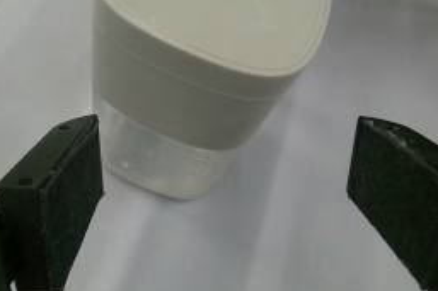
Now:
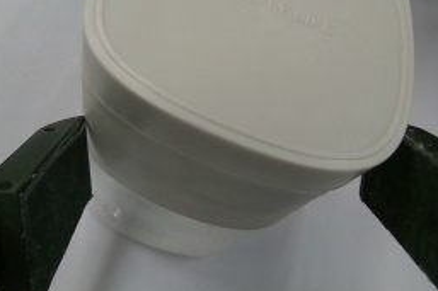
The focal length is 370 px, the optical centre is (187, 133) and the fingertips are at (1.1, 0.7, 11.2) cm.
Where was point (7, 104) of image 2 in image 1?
[31, 75]
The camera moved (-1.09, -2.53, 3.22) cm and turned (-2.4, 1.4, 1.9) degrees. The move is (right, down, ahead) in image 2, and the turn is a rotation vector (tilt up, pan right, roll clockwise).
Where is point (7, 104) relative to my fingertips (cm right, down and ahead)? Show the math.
In image 1: (31, 75)
Lens distortion: small
Corrected for the turn = (31, 75) rotated by (2.4, -1.4, -1.9) degrees = (17, 64)
Disparity in y = 64 - 104 = -40 px
Pixels from centre = 64 - 133 = -69 px
Depth = (focal length · move down - pixels from centre · move ahead) / disparity = (370 · (-2.53) - (-69) · 3.22) / (-40) = (-936.1 - (-222.18)) / (-40) = -713.92 / (-40) = 17.8 cm
Right of the camera = (x - centre x) · depth / focal length = (7 - 187) · 17.8 / 370 = -8.7 cm
Down from the camera = (y - centre y) · depth / focal length = (104 - 133) · 17.8 / 370 = -1.4 cm
From the fingertips = (right, down, depth) - fingertips = (-8.7, -1.4, 17.8) - (1.1, 0.7, 11.2) = (-9.8, -2.1, 6.6) cm
If I closed now, would that point be between the fingertips? no
